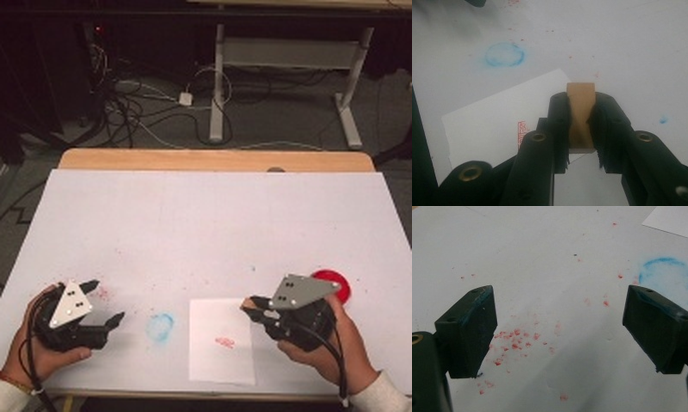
The depth at the spot at pixel column 561, row 189 is 16.3 cm.
Of the spot at pixel column 462, row 27 and the small wooden stamp block seen at column 579, row 113, the lower depth value goes to the small wooden stamp block seen at column 579, row 113.
The direct distance between the white paper sheet seen at column 490, row 124 and the small wooden stamp block seen at column 579, row 113 works out to 12.2 cm.
A string stretched from the spot at pixel column 552, row 34 to the spot at pixel column 462, row 27 would measure 12.7 cm.
The depth of the white paper sheet seen at column 490, row 124 is 19.4 cm.
Of the spot at pixel column 528, row 137 and the spot at pixel column 552, row 34, the camera is closer to the spot at pixel column 528, row 137.
The camera is separated from the spot at pixel column 634, row 26 by 29.6 cm.
Looking through the camera, the spot at pixel column 682, row 106 is about 21.7 cm away.
